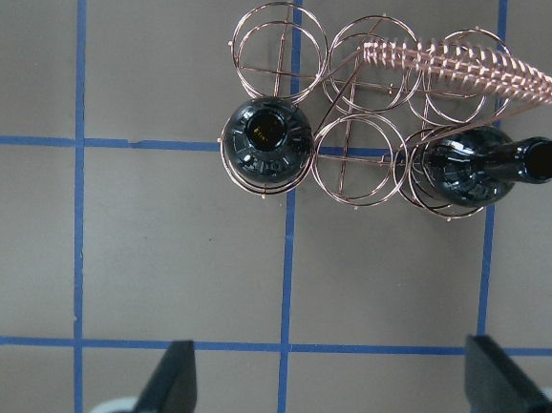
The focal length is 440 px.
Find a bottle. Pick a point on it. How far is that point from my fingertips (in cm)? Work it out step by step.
Where the fingertips would meet: pixel (327, 347), depth ≈ 16.0 cm
Bottle: pixel (474, 167), depth ≈ 33.4 cm
Forward = object depth − fingertip depth = 33.4 − 16.0 = 17.4 cm
Right of the fingertips ≈ 12.3 cm
Down from the fingertips ≈ -7.1 cm
Distance = √(forward² + right² + down²) = √(17.4² + 12.3² + (-7.1)²) = 22.5 cm
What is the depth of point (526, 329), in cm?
53.7
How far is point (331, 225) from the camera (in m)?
0.520
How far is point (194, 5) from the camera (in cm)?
49.7
